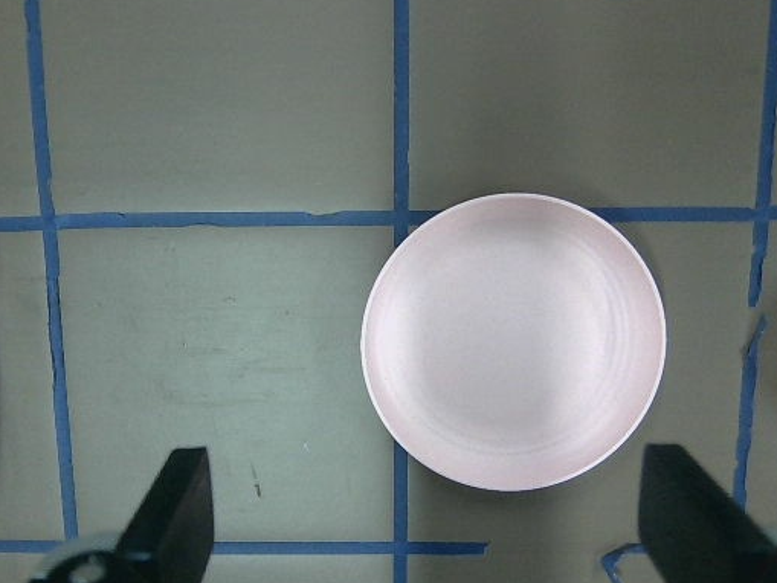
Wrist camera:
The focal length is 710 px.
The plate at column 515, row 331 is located 33 centimeters from the end effector's fingertips.
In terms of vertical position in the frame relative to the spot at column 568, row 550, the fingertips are further up.
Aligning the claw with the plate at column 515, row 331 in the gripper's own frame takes 8 centimeters to the right and 5 centimeters down.
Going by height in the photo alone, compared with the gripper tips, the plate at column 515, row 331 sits higher.
